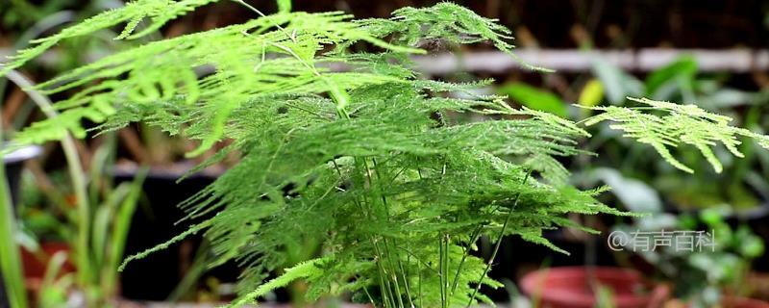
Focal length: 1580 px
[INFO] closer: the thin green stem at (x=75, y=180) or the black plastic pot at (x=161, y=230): The thin green stem.
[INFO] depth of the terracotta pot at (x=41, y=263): 7 ft.
